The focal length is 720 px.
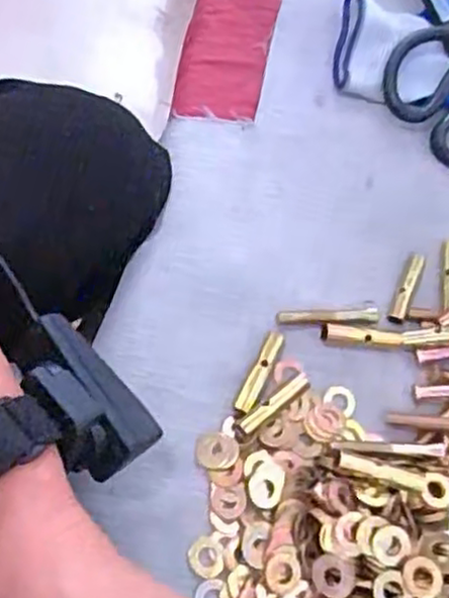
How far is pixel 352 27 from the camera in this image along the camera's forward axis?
44.9 centimetres

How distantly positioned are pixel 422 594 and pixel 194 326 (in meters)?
0.157

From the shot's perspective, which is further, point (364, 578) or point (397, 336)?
point (397, 336)

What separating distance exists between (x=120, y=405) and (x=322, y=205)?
0.180 metres

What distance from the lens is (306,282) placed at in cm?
39.6

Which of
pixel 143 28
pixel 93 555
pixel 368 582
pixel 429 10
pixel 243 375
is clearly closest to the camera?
pixel 93 555

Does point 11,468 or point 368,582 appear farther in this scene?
point 368,582

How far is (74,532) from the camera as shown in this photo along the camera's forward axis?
0.259m

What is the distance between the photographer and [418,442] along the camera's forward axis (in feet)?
1.197

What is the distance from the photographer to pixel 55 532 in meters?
0.255

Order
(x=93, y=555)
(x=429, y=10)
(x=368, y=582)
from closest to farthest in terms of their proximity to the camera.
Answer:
1. (x=93, y=555)
2. (x=368, y=582)
3. (x=429, y=10)

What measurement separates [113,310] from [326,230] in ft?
0.428

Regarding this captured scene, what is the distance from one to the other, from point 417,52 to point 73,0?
72.3 cm

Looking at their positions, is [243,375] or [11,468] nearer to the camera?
[11,468]

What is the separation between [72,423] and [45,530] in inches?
1.78

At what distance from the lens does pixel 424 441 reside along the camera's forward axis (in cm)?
36.6

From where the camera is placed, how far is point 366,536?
0.328m

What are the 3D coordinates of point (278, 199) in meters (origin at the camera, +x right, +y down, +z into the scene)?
(0.031, -0.058, 0.413)

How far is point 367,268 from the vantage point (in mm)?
406

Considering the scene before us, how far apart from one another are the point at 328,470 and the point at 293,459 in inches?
0.68

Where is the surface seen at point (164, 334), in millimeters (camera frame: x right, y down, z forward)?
(-31, 18, 371)

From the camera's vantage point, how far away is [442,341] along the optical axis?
1.252ft

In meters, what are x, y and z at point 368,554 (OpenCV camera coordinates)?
(0.062, 0.109, 0.327)
